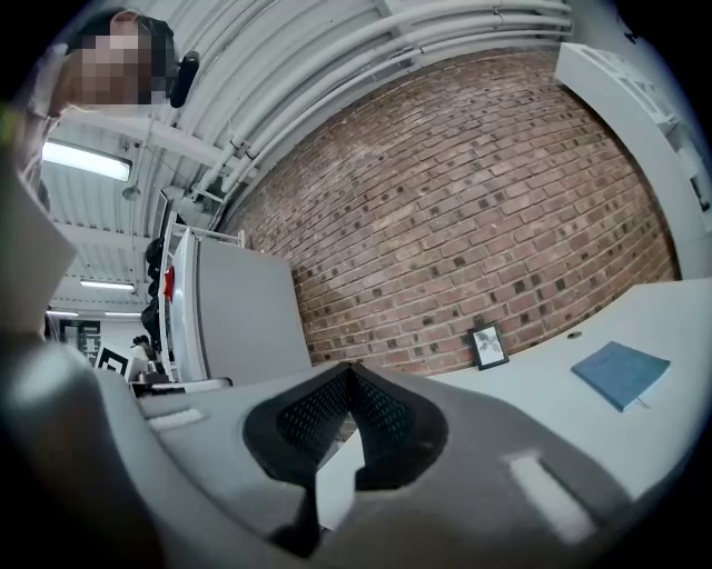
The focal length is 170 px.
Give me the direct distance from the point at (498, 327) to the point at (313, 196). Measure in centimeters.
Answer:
Around 116.9 centimeters
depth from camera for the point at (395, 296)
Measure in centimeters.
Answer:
Around 70.5 centimeters
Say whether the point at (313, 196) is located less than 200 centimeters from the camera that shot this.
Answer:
Yes
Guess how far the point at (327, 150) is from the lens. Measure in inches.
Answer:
Around 37.6 inches
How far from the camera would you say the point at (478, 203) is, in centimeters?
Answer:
Around 54.5 centimeters
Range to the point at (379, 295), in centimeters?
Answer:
Around 73.9 centimeters
